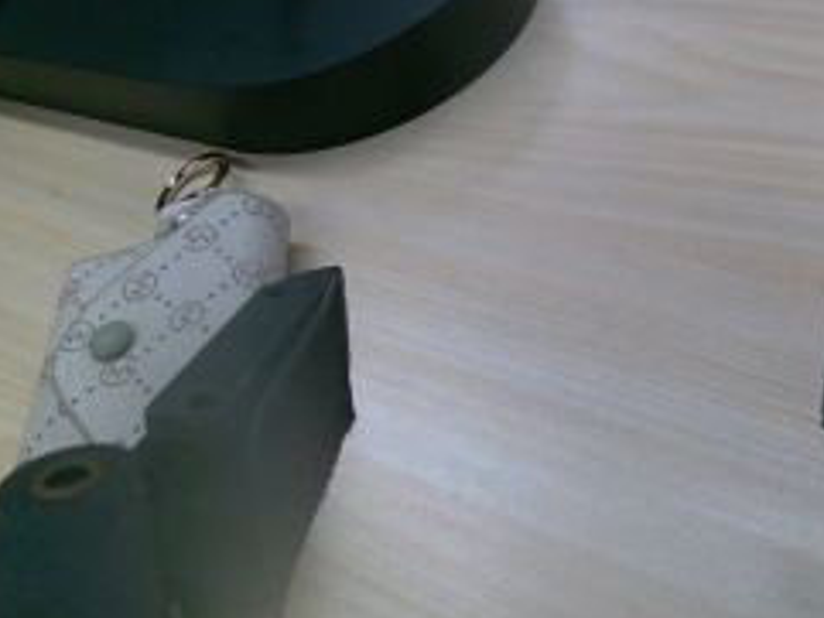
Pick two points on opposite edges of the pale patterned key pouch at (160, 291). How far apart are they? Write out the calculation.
Physical size ≈ 7.9 cm
Edges: (24, 447), (244, 195)
Apparent size = √((244 - 24)² + (447 - 195)²) = 335 px
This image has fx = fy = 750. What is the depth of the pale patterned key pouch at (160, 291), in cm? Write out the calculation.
Distance = focal length × physical size / apparent size = 750 × 7.9 / 335 = 17.7 cm
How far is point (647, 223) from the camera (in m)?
0.194
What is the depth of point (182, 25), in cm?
30.3
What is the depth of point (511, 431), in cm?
16.9
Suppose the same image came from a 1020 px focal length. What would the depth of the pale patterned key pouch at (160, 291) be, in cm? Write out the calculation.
Distance = focal length × physical size / apparent size = 1020 × 7.9 / 335 = 24.1 cm
